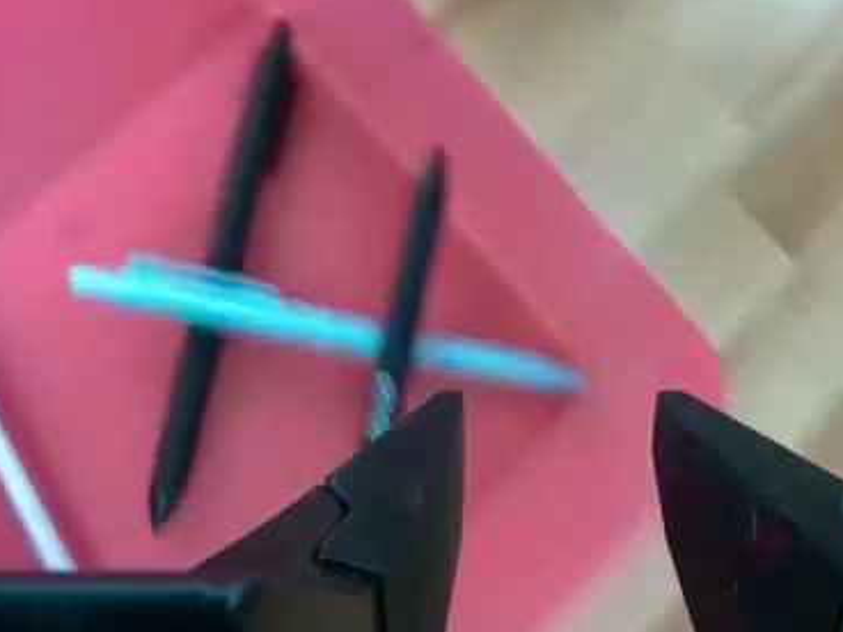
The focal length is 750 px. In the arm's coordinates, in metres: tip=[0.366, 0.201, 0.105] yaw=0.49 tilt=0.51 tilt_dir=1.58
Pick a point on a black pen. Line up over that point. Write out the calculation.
Black pen: at (273, 88)
Spot straight below the gripper: (440, 400)
Error right in the image ≈ -0.050 m
Error up in the image ≈ 0.090 m
Image right, in the arm's axes = (cos(yaw), sin(yaw)) = (cos(0.49), sin(0.49)) = (0.882, 0.471)
Image up, in the arm's axes = (-sin(yaw), cos(yaw)) = (-0.471, 0.882)
Move = error right · image right + error up · image up = -0.050 · (0.882, 0.471) + 0.090 · (-0.471, 0.882) = (-0.086, 0.056) m
Goal = tip + move = (0.366, 0.201) + (-0.086, 0.056) = (0.280, 0.257) m
Distance to move = √((-0.086)² + 0.056²) = 0.103 m
Lined up before the move (within 0.02 m)? 0.103 ≥ 0.02, so no
